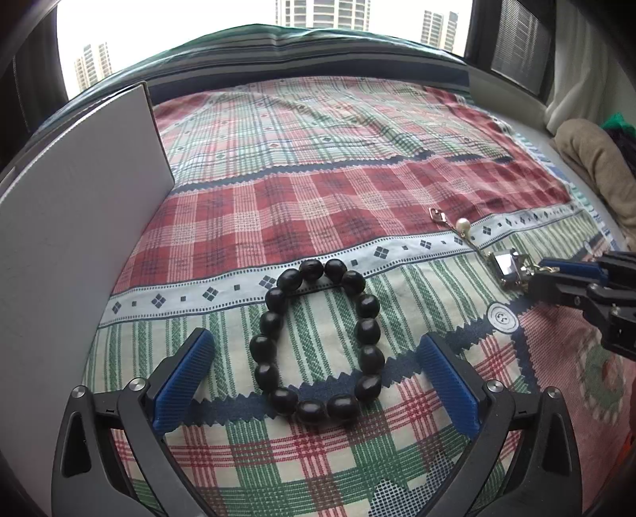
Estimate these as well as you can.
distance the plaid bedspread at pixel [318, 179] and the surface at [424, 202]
8.5 cm.

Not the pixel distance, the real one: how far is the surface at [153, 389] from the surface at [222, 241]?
10.1 cm.

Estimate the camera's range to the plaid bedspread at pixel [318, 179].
18.3 cm.

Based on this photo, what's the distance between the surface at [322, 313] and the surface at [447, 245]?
9.5 cm.

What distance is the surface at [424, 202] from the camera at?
17.3 cm.

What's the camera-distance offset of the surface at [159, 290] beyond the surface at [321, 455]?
4.4 cm.

